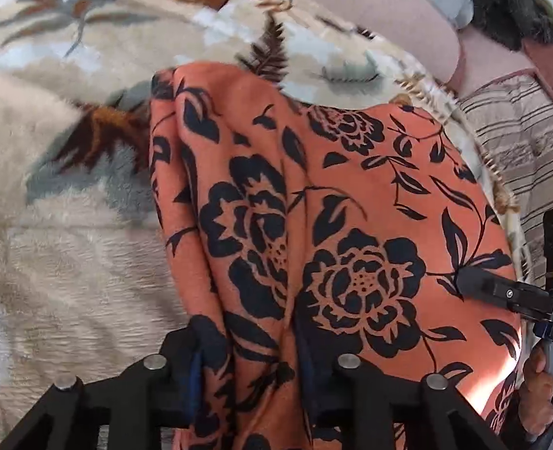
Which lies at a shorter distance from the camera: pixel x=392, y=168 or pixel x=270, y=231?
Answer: pixel x=270, y=231
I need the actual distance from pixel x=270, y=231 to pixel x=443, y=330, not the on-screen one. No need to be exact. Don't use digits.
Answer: one hundred eleven millimetres
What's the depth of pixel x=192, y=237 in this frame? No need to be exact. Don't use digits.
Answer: one hundred one millimetres
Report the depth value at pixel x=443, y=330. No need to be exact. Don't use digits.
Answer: one hundred thirty-seven millimetres
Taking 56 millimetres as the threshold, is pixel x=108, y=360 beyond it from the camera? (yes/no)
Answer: yes
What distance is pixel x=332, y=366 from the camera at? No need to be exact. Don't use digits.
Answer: eighty millimetres
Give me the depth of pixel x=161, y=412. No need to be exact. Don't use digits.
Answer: sixty-one millimetres
